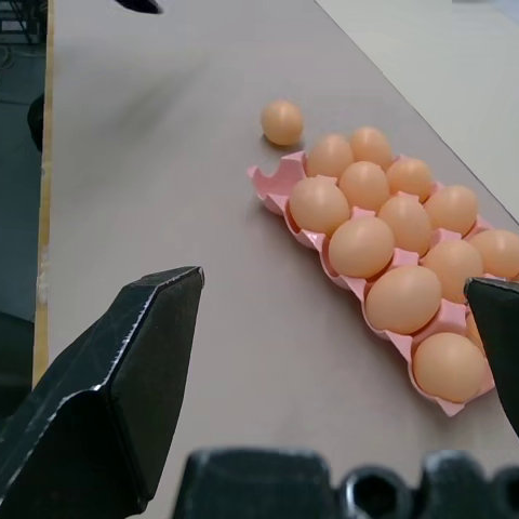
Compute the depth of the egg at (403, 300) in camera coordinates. 24.9 cm from the camera.
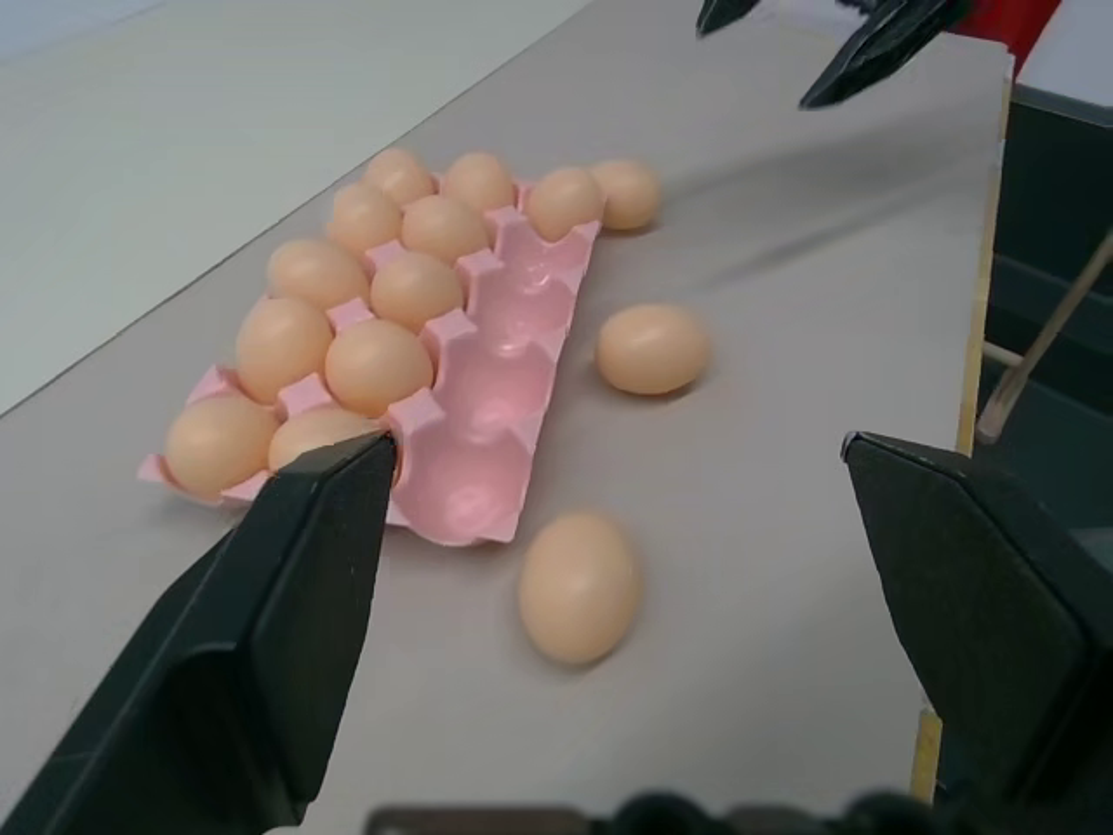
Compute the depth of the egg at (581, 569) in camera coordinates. 20.5 cm from the camera.
